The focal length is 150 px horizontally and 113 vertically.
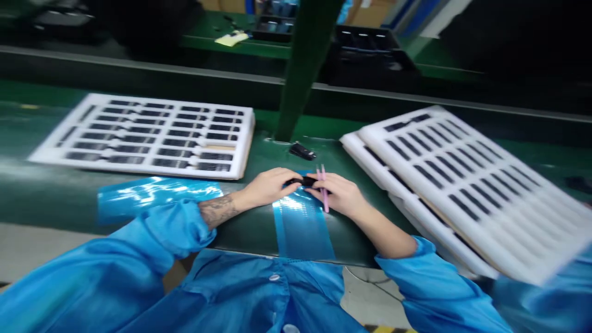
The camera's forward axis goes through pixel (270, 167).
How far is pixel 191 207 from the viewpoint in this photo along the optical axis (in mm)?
258

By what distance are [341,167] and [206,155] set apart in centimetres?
35.4

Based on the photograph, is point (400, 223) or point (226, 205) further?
point (400, 223)

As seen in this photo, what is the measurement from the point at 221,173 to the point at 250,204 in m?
0.104

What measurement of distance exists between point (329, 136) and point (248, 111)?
0.827 ft

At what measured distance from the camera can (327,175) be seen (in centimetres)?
31.1

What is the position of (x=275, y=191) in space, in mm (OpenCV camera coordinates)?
(9, 63, 284)

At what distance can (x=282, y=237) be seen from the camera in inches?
11.96

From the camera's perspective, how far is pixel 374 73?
0.504 meters

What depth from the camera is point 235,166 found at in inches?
12.47

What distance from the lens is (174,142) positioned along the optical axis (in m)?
0.335

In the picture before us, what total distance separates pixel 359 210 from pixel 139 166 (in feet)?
1.467

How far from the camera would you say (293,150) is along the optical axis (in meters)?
0.390

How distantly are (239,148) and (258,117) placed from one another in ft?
0.778

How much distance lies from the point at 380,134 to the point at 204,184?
43.7 cm

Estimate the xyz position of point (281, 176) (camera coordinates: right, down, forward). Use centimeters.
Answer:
(2.1, 2.4, 29.4)

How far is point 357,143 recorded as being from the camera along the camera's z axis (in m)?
0.356

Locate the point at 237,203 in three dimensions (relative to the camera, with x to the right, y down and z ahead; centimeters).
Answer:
(-6.4, 9.2, 27.8)

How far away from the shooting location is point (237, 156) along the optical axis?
12.82 inches

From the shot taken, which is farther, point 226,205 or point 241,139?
point 241,139
